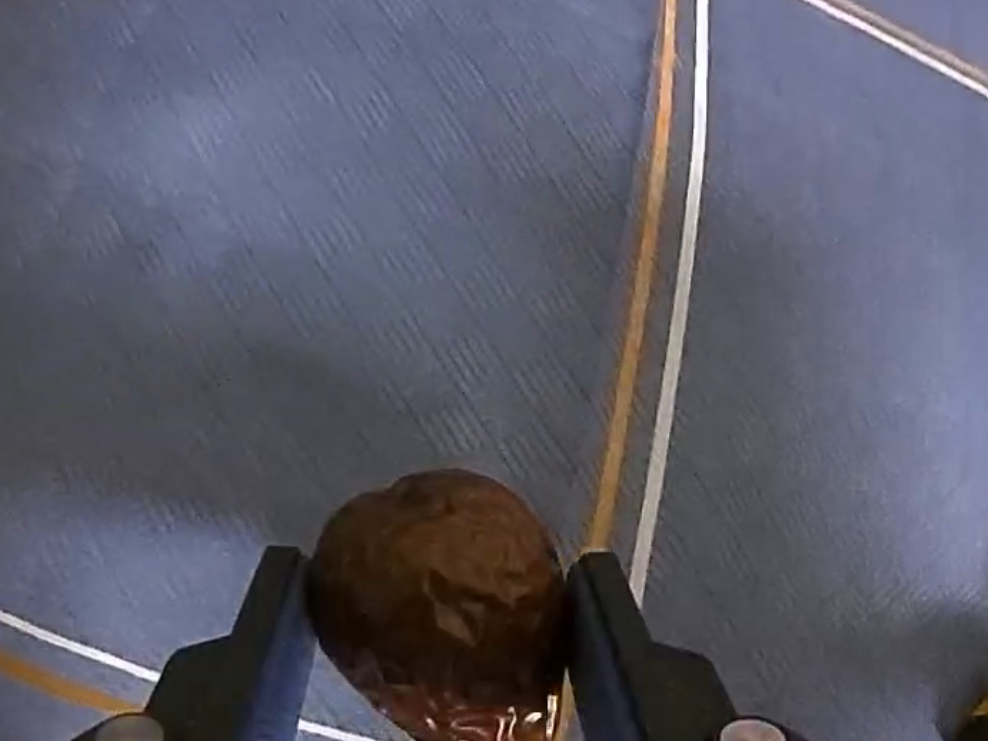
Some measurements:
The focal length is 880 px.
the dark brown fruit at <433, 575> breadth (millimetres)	41
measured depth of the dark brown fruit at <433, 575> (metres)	0.109
